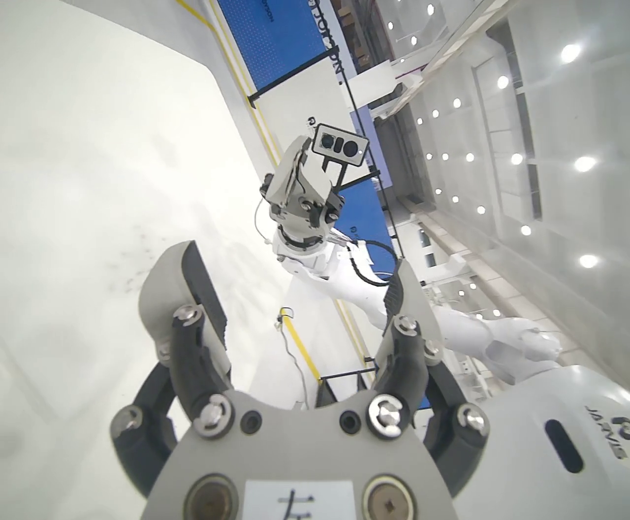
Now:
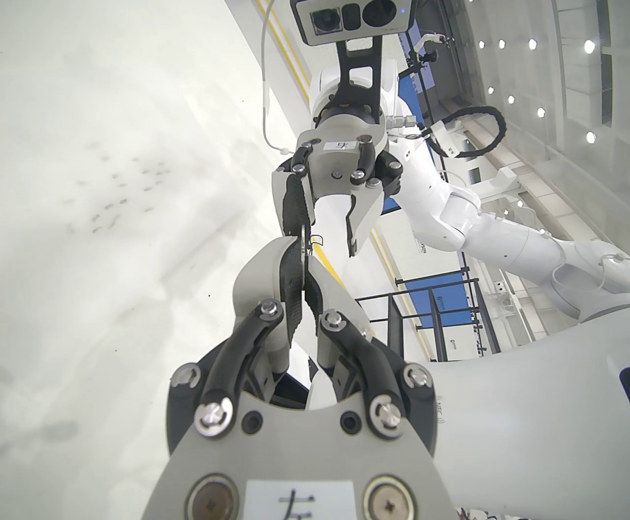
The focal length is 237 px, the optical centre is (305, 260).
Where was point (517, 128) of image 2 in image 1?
[462, 222]
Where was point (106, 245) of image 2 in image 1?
[130, 306]
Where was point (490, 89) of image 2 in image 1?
[437, 190]
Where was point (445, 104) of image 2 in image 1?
[401, 200]
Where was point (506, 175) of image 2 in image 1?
[457, 261]
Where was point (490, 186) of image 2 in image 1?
[445, 270]
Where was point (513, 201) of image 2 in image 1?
[465, 284]
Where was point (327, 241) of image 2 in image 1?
[298, 314]
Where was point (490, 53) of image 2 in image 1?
[436, 163]
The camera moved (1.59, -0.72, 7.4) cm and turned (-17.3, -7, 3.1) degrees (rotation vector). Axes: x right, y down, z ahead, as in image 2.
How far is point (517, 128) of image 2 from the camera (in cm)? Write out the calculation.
Match in image 1: (462, 222)
Lens distortion: too large to triangulate
Depth by eye ≈ 443.7 cm
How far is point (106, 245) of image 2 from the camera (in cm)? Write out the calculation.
Match in image 1: (130, 306)
Lens distortion: too large to triangulate
Depth by eye ≈ 19.0 cm
